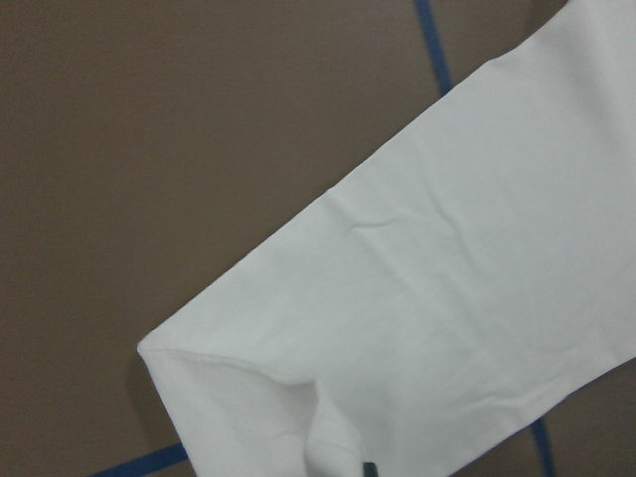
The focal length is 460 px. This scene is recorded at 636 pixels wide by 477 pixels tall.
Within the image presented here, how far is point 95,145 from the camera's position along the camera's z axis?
0.797 ft

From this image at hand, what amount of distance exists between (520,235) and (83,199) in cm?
25.0

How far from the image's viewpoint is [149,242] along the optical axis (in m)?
0.24

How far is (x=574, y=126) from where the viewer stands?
11.67 inches

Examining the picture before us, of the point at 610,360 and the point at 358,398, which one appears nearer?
the point at 358,398

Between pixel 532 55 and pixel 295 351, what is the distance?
0.776 feet

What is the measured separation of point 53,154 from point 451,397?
0.25m

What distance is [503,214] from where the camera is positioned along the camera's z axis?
0.926 ft

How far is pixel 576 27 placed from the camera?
0.993 ft

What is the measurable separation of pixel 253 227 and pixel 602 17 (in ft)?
0.89

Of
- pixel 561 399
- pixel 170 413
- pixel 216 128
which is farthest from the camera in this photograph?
pixel 561 399

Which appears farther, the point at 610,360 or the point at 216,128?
the point at 610,360

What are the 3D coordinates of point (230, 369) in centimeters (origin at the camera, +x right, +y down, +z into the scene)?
(-4.6, 6.6, 24.0)

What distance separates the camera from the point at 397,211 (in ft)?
0.89

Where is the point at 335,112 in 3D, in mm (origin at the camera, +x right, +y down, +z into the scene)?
(10, -75, 268)

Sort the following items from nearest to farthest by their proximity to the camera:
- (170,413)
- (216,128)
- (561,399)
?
(170,413)
(216,128)
(561,399)

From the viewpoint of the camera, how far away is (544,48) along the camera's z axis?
297 mm

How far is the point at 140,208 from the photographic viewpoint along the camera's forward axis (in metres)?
0.24

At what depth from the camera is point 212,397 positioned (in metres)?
0.23

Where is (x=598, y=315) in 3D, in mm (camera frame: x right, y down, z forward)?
(175, 46, 288)

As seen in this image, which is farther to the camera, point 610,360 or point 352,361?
point 610,360

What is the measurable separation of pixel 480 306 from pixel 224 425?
15.9 cm

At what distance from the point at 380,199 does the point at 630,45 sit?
20.9 centimetres
